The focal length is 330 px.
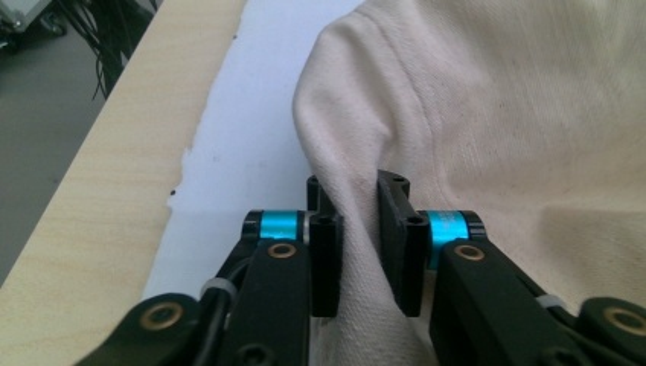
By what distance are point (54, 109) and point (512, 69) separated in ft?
5.41

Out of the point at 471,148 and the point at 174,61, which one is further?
the point at 174,61

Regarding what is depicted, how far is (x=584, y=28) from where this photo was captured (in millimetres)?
122

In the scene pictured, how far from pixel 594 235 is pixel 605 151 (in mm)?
36

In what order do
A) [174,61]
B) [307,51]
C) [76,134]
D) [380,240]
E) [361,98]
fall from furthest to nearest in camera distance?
[76,134] > [174,61] > [307,51] > [361,98] > [380,240]

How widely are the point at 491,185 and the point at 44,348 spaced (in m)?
0.21

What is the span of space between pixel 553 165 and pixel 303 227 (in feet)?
0.37

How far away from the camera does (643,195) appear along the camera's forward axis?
11.8 cm

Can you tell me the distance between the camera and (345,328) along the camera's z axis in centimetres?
8.0

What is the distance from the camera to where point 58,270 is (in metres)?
0.17

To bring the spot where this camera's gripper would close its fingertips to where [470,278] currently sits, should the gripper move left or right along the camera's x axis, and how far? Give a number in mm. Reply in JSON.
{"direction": "right", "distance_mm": 18}

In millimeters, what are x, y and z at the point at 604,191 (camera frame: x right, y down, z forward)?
(109, 3, 127)

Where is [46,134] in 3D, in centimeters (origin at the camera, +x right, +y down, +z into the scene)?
(-103.1, -17.8, 122.1)

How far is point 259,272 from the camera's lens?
0.06 m

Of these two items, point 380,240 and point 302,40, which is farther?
point 302,40

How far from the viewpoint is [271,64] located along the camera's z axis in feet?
0.71

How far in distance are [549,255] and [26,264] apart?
0.25m

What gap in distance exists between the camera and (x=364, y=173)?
10.5 centimetres

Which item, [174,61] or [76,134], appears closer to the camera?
[174,61]

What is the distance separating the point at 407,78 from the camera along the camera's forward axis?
0.13 metres

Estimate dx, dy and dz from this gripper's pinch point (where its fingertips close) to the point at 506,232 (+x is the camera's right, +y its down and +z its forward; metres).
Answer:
(0.061, 0.012, 0.014)

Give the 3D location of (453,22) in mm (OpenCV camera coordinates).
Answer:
(52, -64, 131)

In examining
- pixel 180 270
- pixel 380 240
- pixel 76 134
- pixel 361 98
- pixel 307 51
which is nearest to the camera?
pixel 380 240

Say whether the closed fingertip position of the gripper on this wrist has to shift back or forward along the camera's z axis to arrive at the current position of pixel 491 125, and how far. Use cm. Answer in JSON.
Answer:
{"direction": "forward", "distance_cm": 2.4}

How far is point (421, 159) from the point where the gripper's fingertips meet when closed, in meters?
0.04

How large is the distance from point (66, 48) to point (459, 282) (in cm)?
200.8

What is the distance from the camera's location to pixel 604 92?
0.13 metres
